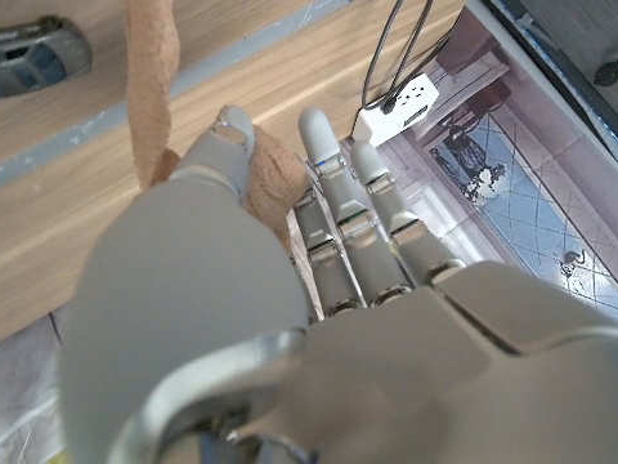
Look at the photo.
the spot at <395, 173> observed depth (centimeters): 54.3
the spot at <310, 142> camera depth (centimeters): 13.4
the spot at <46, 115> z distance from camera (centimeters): 21.7
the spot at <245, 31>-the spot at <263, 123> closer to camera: spot at <245, 31>
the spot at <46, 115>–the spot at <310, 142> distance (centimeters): 21.9
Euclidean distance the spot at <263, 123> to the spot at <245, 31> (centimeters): 12.4
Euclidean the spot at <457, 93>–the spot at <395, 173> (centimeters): 18.8
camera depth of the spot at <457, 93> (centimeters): 55.7
